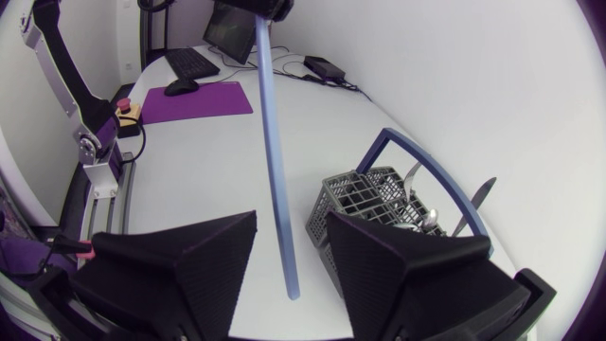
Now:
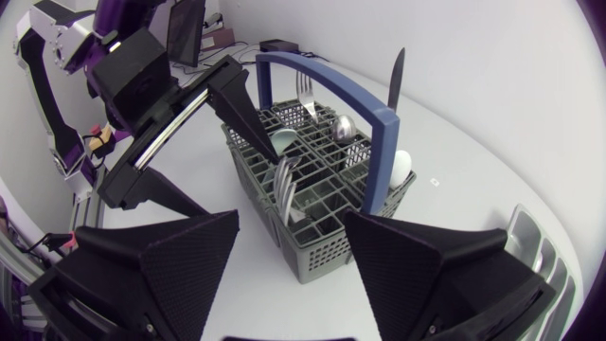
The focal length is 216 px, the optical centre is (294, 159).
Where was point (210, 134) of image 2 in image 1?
[265, 156]
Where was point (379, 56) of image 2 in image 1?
[424, 116]
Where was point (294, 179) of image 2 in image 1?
hidden
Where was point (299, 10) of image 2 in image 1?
[356, 39]
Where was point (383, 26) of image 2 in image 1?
[439, 91]
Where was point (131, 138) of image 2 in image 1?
[163, 126]
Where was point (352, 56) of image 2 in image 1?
[398, 105]
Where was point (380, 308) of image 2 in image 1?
on the gripper
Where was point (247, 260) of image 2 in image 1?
[314, 306]
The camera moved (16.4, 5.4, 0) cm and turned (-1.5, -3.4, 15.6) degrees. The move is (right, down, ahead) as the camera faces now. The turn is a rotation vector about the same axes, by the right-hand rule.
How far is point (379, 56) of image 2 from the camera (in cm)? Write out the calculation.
In image 1: (424, 116)
Lens distortion: too large to triangulate
Depth ≈ 65.1 cm
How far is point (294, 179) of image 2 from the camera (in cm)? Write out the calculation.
In image 1: hidden, so can't triangulate
Depth ≈ 21.4 cm
